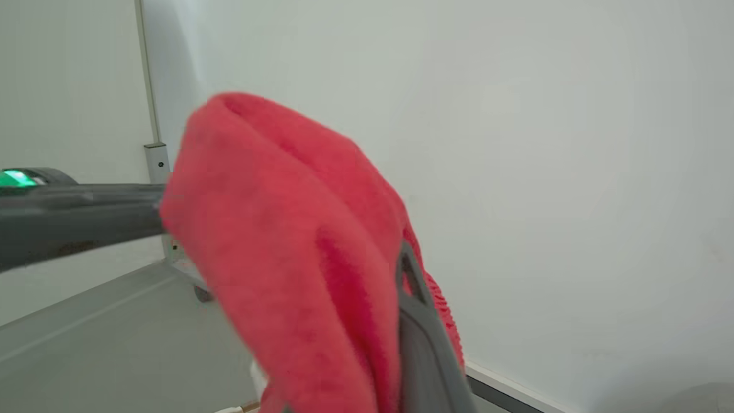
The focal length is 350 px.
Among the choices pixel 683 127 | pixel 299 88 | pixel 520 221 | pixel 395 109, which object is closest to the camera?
pixel 683 127

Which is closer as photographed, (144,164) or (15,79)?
(15,79)

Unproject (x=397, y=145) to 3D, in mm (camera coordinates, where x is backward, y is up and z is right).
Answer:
(-642, 112, 56)

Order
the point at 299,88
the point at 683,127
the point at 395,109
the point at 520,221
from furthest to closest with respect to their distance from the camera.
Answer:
the point at 299,88, the point at 395,109, the point at 520,221, the point at 683,127

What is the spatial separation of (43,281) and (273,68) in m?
0.614

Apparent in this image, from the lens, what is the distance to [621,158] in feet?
1.461

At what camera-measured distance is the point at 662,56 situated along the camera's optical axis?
1.295 feet

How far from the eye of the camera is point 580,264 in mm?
509

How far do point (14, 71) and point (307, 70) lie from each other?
484 millimetres

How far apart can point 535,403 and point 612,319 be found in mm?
230

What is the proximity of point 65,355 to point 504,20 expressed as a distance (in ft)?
3.613

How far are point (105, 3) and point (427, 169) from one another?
2.338 feet

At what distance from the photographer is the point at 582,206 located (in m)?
0.488

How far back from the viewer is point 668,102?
0.402m

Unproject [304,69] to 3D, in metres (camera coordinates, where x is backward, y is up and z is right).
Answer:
(-0.723, 0.277, -0.128)

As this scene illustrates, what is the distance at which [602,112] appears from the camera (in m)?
0.447

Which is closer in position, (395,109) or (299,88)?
(395,109)

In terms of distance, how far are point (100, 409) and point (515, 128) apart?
92.1cm

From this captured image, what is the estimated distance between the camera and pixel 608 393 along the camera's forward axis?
0.528m

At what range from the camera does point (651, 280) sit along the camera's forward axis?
17.97 inches

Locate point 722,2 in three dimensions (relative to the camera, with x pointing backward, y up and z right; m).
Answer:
(-0.350, 0.229, 0.394)

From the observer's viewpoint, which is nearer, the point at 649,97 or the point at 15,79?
the point at 649,97

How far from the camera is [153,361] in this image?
0.782 meters
